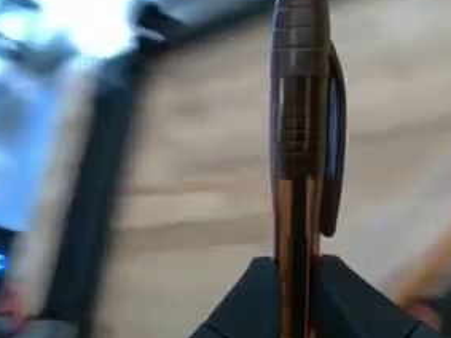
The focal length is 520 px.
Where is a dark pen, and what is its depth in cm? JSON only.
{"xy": [308, 82], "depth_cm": 8.9}
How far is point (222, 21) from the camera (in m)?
0.496
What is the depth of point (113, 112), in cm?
56.3
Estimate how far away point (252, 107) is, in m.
0.445
